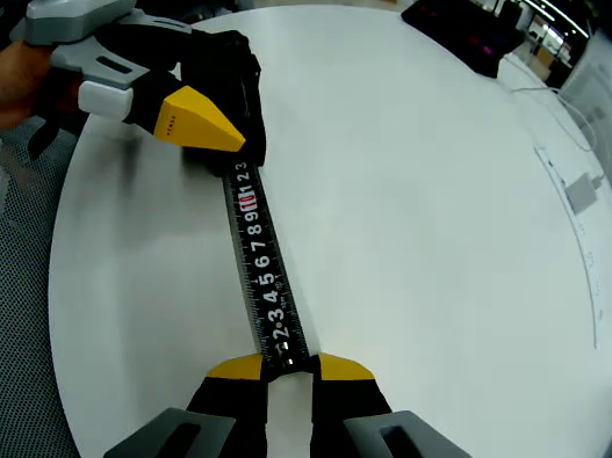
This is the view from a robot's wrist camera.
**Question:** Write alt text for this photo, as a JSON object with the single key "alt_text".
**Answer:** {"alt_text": "Two grippers with yellow tips at a white table, with a black measuring tape stretched out between them."}

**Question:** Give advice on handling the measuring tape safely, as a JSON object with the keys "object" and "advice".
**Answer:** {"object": "measuring tape", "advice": "Keep a steady grip on the end of the tape and let it retract slowly so it doesn't snap back."}

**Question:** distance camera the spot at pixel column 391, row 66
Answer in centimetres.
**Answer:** 24

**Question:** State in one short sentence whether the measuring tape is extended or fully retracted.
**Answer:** The measuring tape is partly extended.

